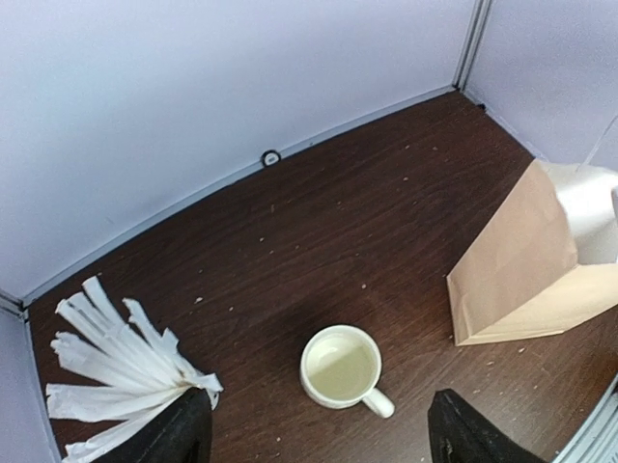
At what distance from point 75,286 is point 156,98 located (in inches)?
14.64

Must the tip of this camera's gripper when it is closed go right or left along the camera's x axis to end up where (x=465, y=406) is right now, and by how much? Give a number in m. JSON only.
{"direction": "right", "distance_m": 0.040}

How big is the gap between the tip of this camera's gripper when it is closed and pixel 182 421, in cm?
4.3

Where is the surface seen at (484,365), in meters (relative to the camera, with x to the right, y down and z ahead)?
(0.244, 0.182, 0.410)

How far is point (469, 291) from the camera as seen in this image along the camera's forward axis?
39.3cm

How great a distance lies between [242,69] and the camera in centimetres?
44.7

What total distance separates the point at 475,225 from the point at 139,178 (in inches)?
23.02

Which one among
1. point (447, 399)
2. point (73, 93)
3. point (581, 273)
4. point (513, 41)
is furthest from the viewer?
point (513, 41)

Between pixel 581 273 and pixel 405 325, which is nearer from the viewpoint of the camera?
pixel 581 273

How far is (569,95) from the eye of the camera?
0.502 metres

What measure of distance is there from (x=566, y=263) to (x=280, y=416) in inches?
14.81

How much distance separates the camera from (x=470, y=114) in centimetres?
67.1

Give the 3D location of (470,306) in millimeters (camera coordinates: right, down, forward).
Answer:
(199, 85, 386)

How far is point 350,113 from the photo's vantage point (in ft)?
2.137

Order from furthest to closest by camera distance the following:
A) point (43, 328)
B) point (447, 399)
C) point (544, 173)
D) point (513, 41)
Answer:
point (513, 41)
point (43, 328)
point (544, 173)
point (447, 399)

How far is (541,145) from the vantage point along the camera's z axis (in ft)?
2.090

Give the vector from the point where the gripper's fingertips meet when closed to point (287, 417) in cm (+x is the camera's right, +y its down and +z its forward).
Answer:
(-4.2, 18.2, 29.7)

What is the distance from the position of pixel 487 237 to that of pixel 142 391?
0.426 m

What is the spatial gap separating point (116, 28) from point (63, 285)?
46.5cm

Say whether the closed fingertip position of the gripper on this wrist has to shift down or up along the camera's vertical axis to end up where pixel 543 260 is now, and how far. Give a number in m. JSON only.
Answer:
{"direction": "up", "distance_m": 0.035}

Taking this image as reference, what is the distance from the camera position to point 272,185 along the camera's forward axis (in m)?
0.574

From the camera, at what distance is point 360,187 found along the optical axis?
567 mm

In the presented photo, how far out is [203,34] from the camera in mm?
367

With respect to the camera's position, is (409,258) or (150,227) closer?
(409,258)

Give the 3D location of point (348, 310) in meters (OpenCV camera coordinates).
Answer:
(0.044, 0.100, 0.462)

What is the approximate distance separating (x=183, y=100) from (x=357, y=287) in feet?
1.269

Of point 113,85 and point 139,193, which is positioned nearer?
point 113,85
